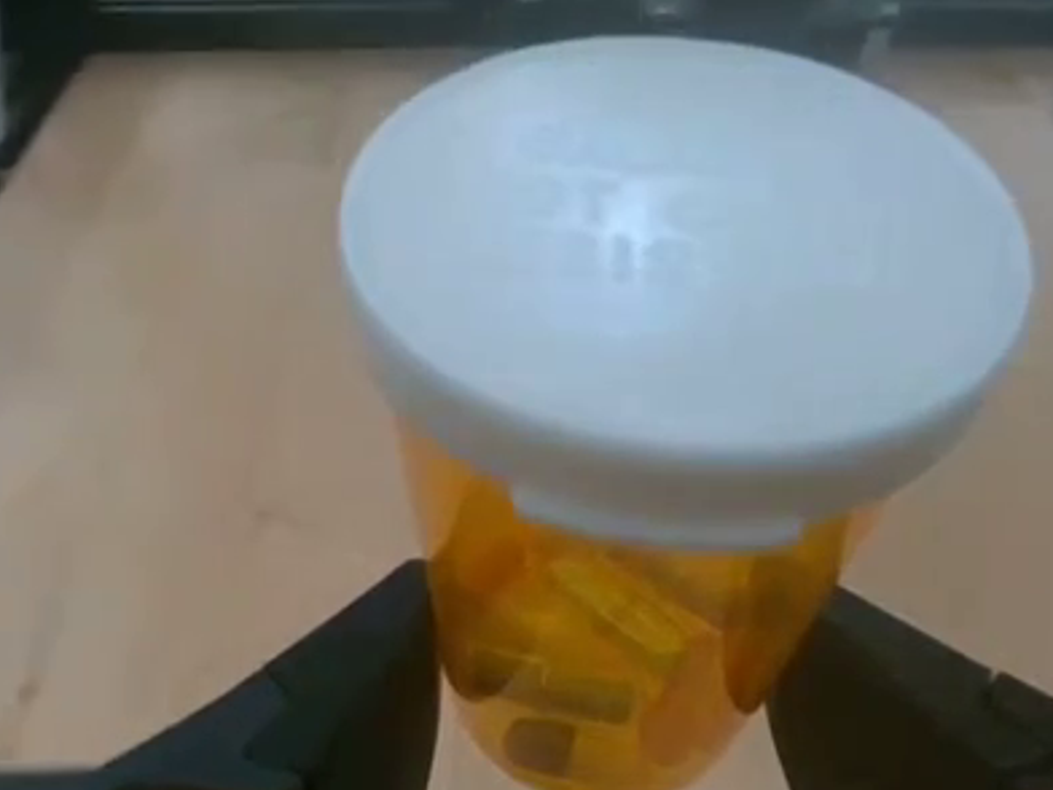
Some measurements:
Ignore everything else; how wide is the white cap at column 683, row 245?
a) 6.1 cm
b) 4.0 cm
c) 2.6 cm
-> b
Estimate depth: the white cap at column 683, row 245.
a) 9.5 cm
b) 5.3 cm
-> b
